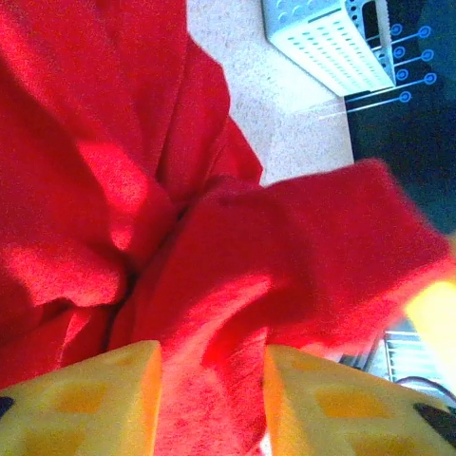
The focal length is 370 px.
in gripper frame, up/down to the red cloth at pixel x=81, y=171, in millimeters? up: 37 mm
how far do I still have to push forward to be even with the red cloth at pixel x=81, y=171
Report lengths in millimeters. 39 mm
The red cloth at pixel x=81, y=171: left or right of the hand? left
